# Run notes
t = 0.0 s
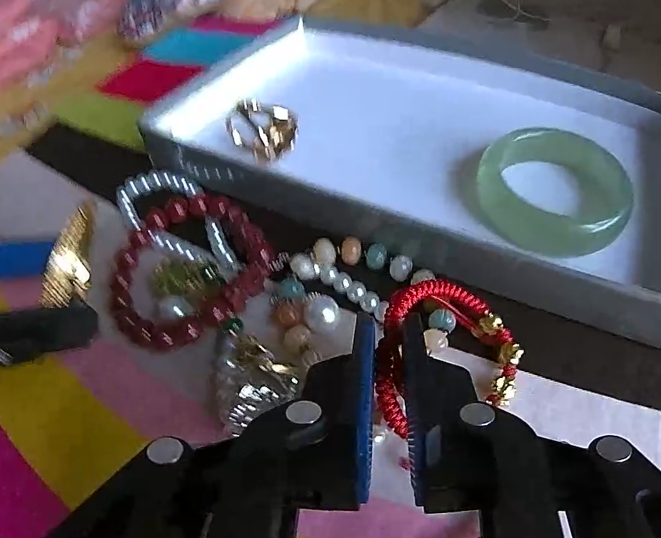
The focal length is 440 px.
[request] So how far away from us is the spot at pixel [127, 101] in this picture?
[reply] About 321 mm
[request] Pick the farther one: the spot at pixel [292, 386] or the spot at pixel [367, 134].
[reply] The spot at pixel [367, 134]
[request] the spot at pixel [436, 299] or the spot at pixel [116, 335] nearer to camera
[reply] The spot at pixel [436, 299]
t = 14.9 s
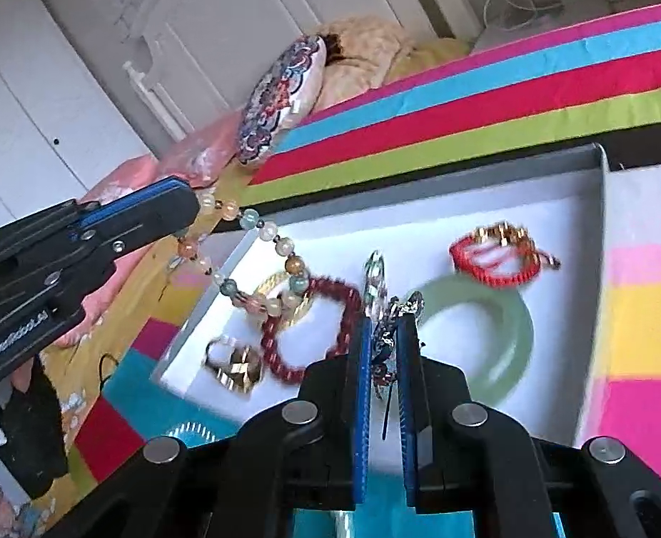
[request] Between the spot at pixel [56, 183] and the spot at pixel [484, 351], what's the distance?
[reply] About 2389 mm
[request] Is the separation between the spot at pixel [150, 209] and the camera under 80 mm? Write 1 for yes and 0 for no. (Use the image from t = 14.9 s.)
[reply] 0
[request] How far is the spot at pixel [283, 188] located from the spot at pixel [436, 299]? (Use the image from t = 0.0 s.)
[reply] About 83 mm
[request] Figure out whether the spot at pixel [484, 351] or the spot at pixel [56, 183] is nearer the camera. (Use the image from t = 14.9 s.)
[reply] The spot at pixel [484, 351]
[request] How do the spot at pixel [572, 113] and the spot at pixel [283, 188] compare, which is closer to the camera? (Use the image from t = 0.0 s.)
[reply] The spot at pixel [283, 188]
